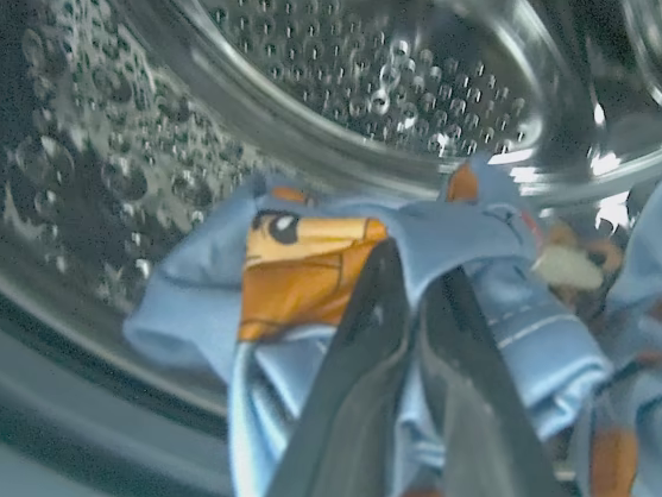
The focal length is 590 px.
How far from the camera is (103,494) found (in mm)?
190

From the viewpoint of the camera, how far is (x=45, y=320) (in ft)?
0.65

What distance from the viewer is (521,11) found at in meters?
0.36

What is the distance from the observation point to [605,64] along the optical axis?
1.133 feet

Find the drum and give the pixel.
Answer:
(341,51)

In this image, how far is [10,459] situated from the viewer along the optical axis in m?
0.18

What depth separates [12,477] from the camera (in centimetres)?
17.9

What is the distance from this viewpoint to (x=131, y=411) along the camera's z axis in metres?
0.20

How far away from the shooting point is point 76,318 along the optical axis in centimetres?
20.3
